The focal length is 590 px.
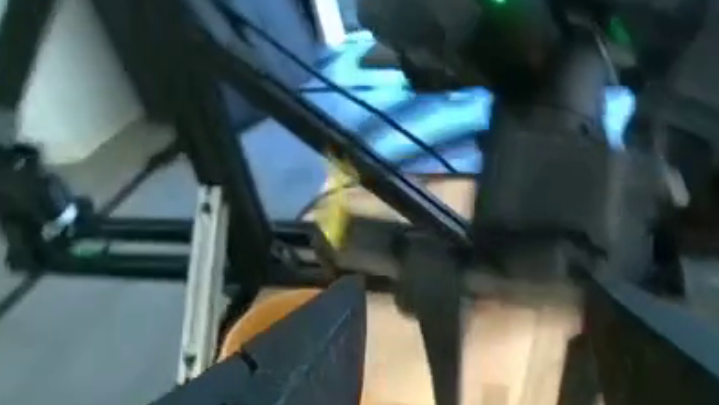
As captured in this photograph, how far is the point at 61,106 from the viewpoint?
277.8 centimetres

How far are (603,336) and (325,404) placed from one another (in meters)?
0.05

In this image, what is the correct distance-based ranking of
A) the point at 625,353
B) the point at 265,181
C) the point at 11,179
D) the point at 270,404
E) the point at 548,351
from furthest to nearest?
the point at 11,179
the point at 265,181
the point at 548,351
the point at 625,353
the point at 270,404

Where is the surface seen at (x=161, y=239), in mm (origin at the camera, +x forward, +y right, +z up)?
(599, -190, -36)

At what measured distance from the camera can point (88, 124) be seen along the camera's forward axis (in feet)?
9.54

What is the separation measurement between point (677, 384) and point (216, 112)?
0.41 m

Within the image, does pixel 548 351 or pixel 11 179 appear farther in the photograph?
pixel 11 179

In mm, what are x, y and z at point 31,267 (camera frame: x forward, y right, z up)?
(619, -320, -64)

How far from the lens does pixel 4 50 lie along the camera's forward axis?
0.56 metres

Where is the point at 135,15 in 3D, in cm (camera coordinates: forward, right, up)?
(39.9, -14.3, 12.1)

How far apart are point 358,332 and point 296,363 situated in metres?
0.03

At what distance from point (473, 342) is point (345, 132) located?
18.1cm

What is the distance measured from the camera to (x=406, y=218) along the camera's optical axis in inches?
17.59

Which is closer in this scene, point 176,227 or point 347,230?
point 347,230

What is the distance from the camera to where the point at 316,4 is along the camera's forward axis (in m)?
3.24

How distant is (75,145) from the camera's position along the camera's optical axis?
2.85 meters

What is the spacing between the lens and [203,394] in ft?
0.21

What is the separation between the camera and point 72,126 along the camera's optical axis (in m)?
2.83

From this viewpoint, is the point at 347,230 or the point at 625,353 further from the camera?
the point at 347,230

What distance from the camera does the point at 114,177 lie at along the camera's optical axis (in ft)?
8.75

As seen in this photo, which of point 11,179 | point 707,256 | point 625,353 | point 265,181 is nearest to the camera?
point 625,353

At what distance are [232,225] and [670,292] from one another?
359 mm

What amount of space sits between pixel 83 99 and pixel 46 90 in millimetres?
187
